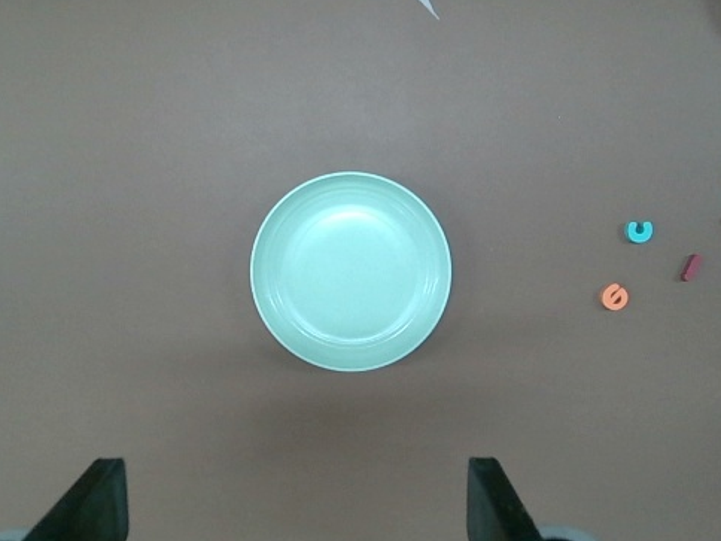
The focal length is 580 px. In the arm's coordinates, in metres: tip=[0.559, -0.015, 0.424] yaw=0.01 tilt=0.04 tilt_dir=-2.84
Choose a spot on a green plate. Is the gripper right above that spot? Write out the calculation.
Green plate: at (350, 270)
Spot straight below the gripper: (342, 272)
Error right in the picture ≈ 0.008 m
Error up in the picture ≈ 0.002 m
Picture right, in the arm's axes = (cos(yaw), sin(yaw)) = (cos(0.01), sin(0.01)) = (1.000, 0.010)
Picture up, in the arm's axes = (-sin(yaw), cos(yaw)) = (-0.010, 1.000)
Move = error right · picture right + error up · picture up = 0.008 · (1.000, 0.010) + 0.002 · (-0.010, 1.000) = (0.008, 0.002) m
New position = tip + move = (0.559, -0.015) + (0.008, 0.002) = (0.567, -0.013) m
Length of the move = √(0.008² + 0.002²) = 0.008 m
Lined up (within 0.02 m)? 0.008 < 0.02, so yes
